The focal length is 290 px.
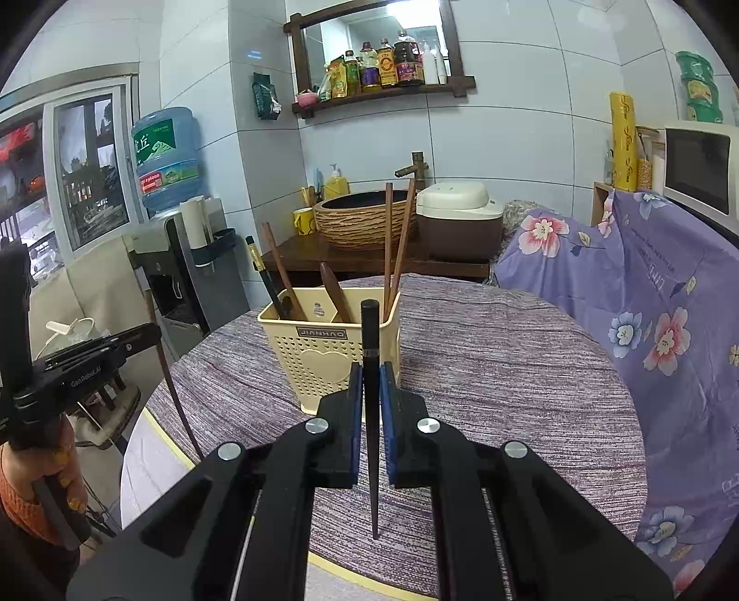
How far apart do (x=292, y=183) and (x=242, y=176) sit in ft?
0.969

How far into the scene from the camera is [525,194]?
0.968m

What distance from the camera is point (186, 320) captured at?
0.959m

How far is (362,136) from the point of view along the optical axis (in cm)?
106.7

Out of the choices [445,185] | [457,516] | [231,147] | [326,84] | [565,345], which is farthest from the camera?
[326,84]

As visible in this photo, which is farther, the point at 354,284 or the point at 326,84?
the point at 326,84

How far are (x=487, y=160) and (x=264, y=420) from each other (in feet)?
3.670

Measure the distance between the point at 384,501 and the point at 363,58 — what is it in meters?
1.295

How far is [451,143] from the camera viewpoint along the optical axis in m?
0.972

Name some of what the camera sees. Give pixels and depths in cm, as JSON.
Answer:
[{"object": "perforated cream holder", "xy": [324, 356], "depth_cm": 28.4}, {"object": "slim black chopstick", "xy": [370, 333], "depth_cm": 11.2}]

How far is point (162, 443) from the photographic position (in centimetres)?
30.0

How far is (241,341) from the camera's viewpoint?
0.516 metres

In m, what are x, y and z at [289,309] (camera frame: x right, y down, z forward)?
(-0.097, 0.014, 0.332)

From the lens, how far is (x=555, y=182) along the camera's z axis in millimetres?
891

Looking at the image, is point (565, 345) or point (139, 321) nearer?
point (565, 345)

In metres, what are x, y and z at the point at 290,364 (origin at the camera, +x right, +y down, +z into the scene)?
(-0.091, 0.074, 0.308)

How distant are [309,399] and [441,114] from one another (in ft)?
3.581

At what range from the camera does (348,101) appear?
0.956m
